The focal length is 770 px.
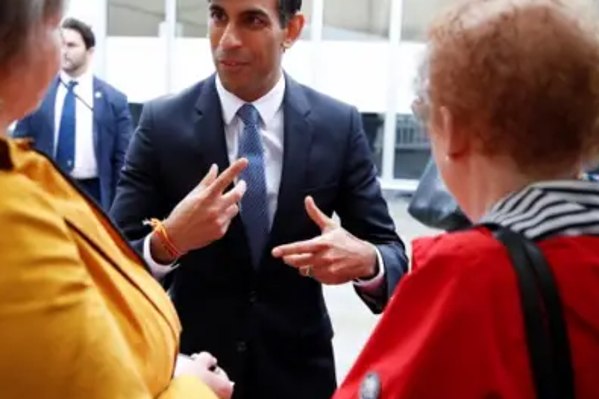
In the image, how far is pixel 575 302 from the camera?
3.04 ft

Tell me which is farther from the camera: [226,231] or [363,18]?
[363,18]

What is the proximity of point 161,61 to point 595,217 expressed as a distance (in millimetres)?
9029

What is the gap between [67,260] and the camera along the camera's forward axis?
0.87 metres

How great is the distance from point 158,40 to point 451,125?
898 cm

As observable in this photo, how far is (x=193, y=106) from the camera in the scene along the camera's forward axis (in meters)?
2.03

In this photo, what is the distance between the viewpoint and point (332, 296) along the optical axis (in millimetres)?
5531

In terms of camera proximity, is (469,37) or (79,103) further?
(79,103)

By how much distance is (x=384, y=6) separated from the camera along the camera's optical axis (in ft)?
30.2

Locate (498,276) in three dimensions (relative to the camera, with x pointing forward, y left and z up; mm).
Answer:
(924, -232, -90)

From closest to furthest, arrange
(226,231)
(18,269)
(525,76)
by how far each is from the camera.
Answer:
(18,269) → (525,76) → (226,231)

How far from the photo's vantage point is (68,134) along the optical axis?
4635 millimetres

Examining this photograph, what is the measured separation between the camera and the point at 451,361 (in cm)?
93

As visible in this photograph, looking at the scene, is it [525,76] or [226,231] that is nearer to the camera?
[525,76]

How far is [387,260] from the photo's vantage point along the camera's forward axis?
1937 millimetres

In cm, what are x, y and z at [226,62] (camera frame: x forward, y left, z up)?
(199, 19, 35)

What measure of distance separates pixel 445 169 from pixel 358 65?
27.2ft

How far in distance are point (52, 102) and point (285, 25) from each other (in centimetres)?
297

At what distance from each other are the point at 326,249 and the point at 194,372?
1.84 feet

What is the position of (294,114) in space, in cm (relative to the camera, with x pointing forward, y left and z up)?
(203, 1, 22)

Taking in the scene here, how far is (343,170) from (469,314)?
116cm

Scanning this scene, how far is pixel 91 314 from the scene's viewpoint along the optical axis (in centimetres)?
88

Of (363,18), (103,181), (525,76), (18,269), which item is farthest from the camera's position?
(363,18)
